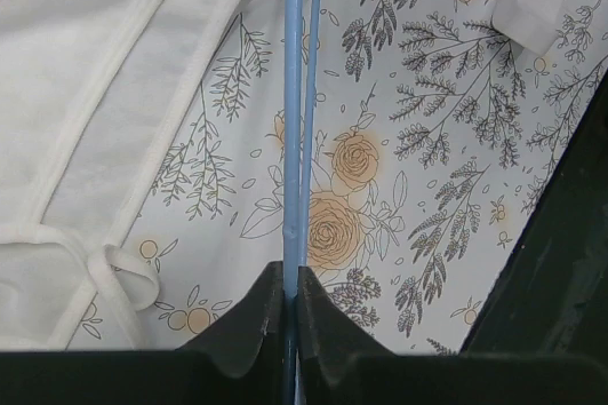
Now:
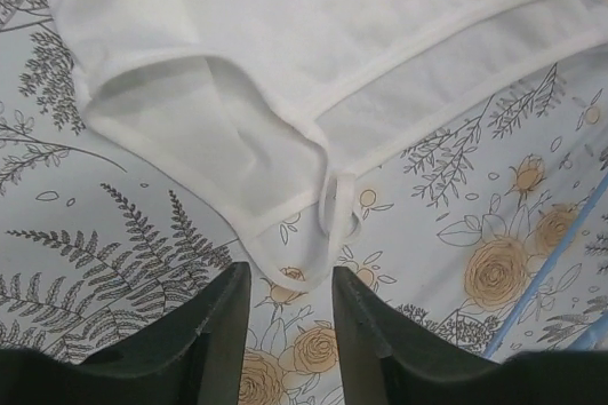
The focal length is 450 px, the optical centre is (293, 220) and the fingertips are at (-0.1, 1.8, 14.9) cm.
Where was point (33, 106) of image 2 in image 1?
out of view
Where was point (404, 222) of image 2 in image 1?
[199, 247]
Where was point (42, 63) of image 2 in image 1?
out of view
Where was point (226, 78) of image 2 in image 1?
out of view
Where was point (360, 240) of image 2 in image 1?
[168, 289]
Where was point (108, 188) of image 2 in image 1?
out of view
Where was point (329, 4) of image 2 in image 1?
out of view
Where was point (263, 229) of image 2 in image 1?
[66, 341]
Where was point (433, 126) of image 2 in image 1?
[160, 151]
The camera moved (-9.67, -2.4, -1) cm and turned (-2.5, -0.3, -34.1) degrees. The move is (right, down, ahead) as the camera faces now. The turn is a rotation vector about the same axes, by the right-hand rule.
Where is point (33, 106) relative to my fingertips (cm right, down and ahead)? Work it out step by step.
In image 1: out of view, so can't triangulate
Depth by eye: about 17.9 cm
Right of the camera: about -10.5 cm
Down from the camera: about -4.6 cm
From the fingertips = (right, down, depth) - fingertips = (-10.5, -4.6, 17.9) - (-0.1, 1.8, 14.9) = (-10.4, -6.4, 3.0) cm
Between the fingers? no
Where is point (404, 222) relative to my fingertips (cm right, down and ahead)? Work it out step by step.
In image 1: (199, 247)
Lens distortion: small
Without the rotation = (199, 247) rotated by (2.5, 0.3, 34.1) degrees = (208, 172)
Disparity in x = 208 - 404 = -196 px
Pixels from centre = 208 - 293 = -85 px
Depth = (focal length * move right - pixels from centre * move ahead) / disparity = (450 * (-9.67) - (-85) * (-1)) / (-196) = (-4351.5 - 85) / (-196) = -4436.5 / (-196) = 22.6 cm
Right of the camera = (x - centre x) * depth / focal length = (404 - 293) * 22.6 / 450 = 5.6 cm
Down from the camera = (y - centre y) * depth / focal length = (222 - 220) * 22.6 / 450 = 0.1 cm
From the fingertips = (right, down, depth) - fingertips = (5.6, 0.1, 22.6) - (-0.1, 1.8, 14.9) = (5.7, -1.7, 7.7) cm
Between the fingers? no
